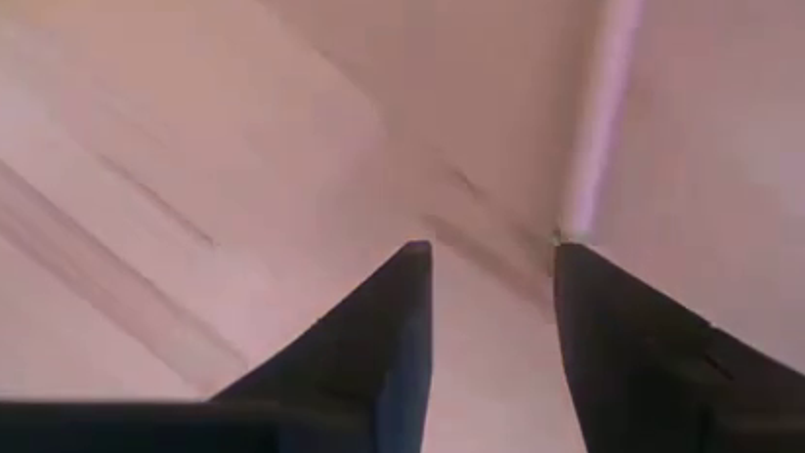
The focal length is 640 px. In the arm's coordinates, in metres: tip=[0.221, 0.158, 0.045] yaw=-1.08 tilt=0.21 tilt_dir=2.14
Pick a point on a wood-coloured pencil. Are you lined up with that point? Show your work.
Wood-coloured pencil: at (608, 63)
Going straight down, the gripper lands at: (522, 153)
Gap right in the image ≈ 0.018 m
Gap up in the image ≈ 0.023 m
Image right, in the arm's axes = (cos(yaw), sin(yaw)) = (cos(-1.08), sin(-1.08)) = (0.471, -0.882)
Image up, in the arm's axes = (-sin(yaw), cos(yaw)) = (0.882, 0.471)
Move = gap right × image right + gap up × image up = 0.018 × (0.471, -0.882) + 0.023 × (0.882, 0.471) = (0.029, -0.005) m
Goal = tip + move = (0.221, 0.158) + (0.029, -0.005) = (0.250, 0.153) m
Distance to move = √(0.029² + (-0.005)²) = 0.029 m
Lined up (within 0.02 m)? 0.029 ≥ 0.02, so no
